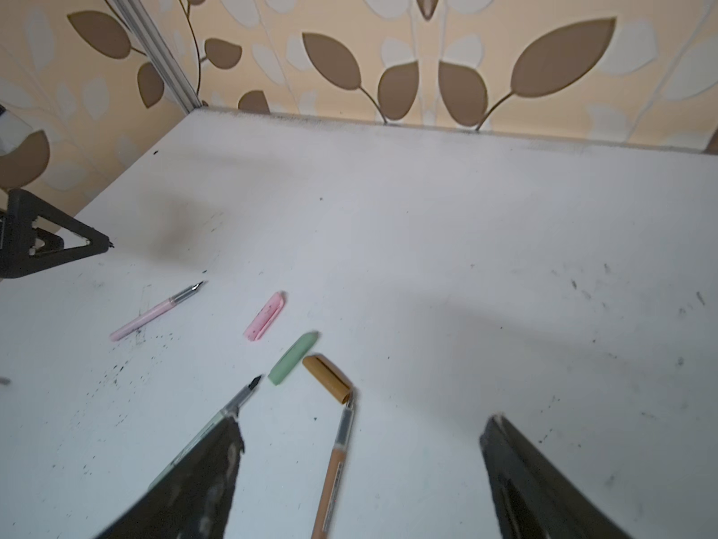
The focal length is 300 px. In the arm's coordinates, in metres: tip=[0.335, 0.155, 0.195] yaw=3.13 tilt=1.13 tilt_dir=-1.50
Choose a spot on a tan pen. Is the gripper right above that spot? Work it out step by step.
Tan pen: at (340, 446)
Going straight down, the gripper lands at: (400, 480)
Gap right in the picture ~ -0.047 m
Gap up in the picture ~ 0.022 m
Picture right, in the arm's axes = (cos(yaw), sin(yaw)) = (cos(3.13), sin(3.13)) = (-1.000, 0.012)
Picture up, in the arm's axes = (-sin(yaw), cos(yaw)) = (-0.012, -1.000)
Move = gap right * picture right + gap up * picture up = -0.047 * (-1.000, 0.012) + 0.022 * (-0.012, -1.000) = (0.047, -0.023) m
Target = tip + move = (0.335, 0.155) + (0.047, -0.023) = (0.382, 0.132) m
Distance to move = sqrt(0.047**2 + (-0.023)**2) = 0.052 m
Lined up (within 0.02 m)? 0.052 >= 0.02, so no
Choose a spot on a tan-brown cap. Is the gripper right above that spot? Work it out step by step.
Tan-brown cap: at (329, 375)
Going straight down, the gripper lands at: (400, 480)
Gap right in the picture ~ -0.060 m
Gap up in the picture ~ 0.078 m
Picture right, in the arm's axes = (cos(yaw), sin(yaw)) = (cos(3.13), sin(3.13)) = (-1.000, 0.012)
Picture up, in the arm's axes = (-sin(yaw), cos(yaw)) = (-0.012, -1.000)
Move = gap right * picture right + gap up * picture up = -0.060 * (-1.000, 0.012) + 0.078 * (-0.012, -1.000) = (0.059, -0.079) m
Target = tip + move = (0.335, 0.155) + (0.059, -0.079) = (0.394, 0.076) m
Distance to move = sqrt(0.059**2 + (-0.079)**2) = 0.099 m
Lined up (within 0.02 m)? 0.099 >= 0.02, so no
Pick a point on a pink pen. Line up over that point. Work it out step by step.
Pink pen: at (131, 326)
Going straight down, the gripper lands at: (400, 480)
Gap right in the picture ~ -0.325 m
Gap up in the picture ~ 0.156 m
Picture right, in the arm's axes = (cos(yaw), sin(yaw)) = (cos(3.13), sin(3.13)) = (-1.000, 0.012)
Picture up, in the arm's axes = (-sin(yaw), cos(yaw)) = (-0.012, -1.000)
Move = gap right * picture right + gap up * picture up = -0.325 * (-1.000, 0.012) + 0.156 * (-0.012, -1.000) = (0.323, -0.160) m
Target = tip + move = (0.335, 0.155) + (0.323, -0.160) = (0.658, -0.005) m
Distance to move = sqrt(0.323**2 + (-0.160)**2) = 0.360 m
Lined up before moving (within 0.02 m)? 0.360 >= 0.02, so no
